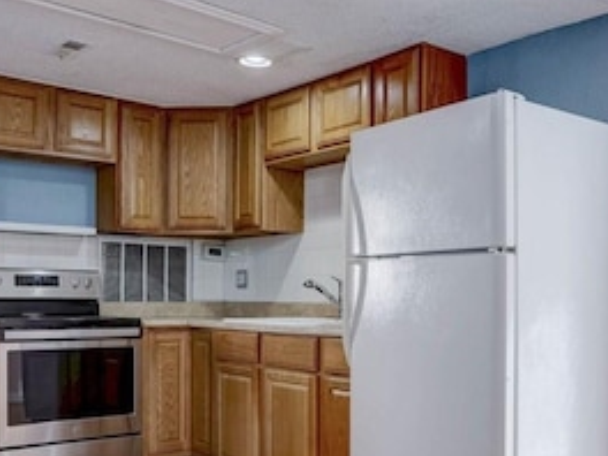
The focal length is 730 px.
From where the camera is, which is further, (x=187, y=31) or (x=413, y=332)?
(x=187, y=31)

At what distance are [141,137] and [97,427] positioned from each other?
169 cm

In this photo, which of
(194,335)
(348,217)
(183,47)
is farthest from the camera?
(194,335)

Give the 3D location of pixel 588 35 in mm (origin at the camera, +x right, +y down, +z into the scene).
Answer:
(1157, -769, 3009)

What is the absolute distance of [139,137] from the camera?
4418mm

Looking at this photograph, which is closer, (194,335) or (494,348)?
(494,348)

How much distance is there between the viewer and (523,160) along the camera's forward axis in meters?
2.42

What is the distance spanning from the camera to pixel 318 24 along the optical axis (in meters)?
3.16

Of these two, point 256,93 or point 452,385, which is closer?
point 452,385

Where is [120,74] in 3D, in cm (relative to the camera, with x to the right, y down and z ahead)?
(-93, -77, 392)

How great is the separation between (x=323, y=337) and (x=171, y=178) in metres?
1.71

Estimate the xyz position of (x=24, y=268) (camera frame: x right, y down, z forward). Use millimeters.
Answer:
(-1582, 244, 4232)

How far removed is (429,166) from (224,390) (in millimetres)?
1914

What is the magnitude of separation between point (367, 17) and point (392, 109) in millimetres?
519

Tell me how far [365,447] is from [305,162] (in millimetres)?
1901

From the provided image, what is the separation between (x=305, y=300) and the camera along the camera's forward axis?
435 cm

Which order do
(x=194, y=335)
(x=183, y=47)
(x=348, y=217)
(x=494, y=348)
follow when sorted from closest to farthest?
(x=494, y=348), (x=348, y=217), (x=183, y=47), (x=194, y=335)

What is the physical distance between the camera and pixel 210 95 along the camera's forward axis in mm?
4307

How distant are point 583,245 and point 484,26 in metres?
1.08

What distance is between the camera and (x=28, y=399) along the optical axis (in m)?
3.65

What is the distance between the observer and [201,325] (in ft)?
13.5

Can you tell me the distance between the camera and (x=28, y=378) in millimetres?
3656

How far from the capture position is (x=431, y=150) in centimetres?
259
